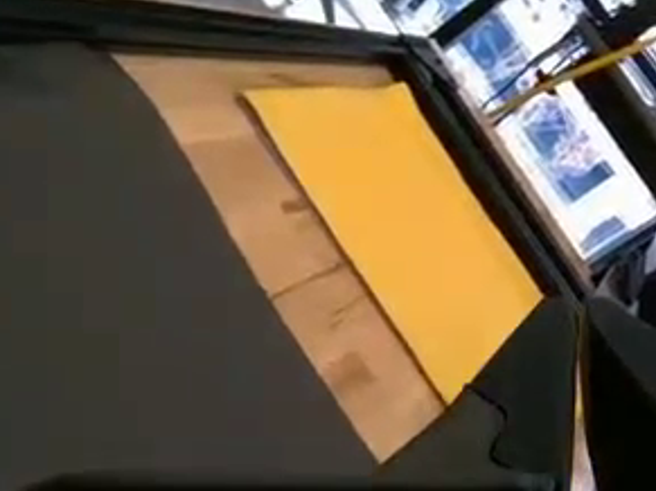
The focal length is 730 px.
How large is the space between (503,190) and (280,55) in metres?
0.26

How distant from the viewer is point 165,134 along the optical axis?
1.205ft

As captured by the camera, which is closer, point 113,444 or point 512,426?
point 512,426

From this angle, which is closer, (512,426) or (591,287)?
(512,426)

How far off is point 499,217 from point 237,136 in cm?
29.5

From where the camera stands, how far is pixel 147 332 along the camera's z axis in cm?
30.1

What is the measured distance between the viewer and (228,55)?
1.511 feet

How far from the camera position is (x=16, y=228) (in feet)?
0.93

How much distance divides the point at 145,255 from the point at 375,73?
362 mm

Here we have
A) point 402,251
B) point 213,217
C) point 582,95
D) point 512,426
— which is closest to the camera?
point 512,426

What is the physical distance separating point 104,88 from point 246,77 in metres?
0.12

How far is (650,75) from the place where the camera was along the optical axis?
3.276 ft

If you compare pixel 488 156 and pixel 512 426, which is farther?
pixel 488 156

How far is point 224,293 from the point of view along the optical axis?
342 mm

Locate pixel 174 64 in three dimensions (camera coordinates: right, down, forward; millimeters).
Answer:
(-80, -99, 415)

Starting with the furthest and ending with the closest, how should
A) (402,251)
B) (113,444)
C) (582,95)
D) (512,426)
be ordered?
(582,95), (402,251), (113,444), (512,426)

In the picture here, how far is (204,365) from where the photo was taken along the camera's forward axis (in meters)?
0.31

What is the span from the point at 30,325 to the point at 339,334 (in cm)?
16.0

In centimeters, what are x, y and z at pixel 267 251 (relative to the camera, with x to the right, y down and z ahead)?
(-2.8, 0.2, 38.4)

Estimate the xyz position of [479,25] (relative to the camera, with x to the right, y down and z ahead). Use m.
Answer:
(0.436, -0.638, 2.049)

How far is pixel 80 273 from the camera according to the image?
0.29 metres

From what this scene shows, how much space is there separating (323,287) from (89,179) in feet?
0.44

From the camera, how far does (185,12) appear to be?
420 mm
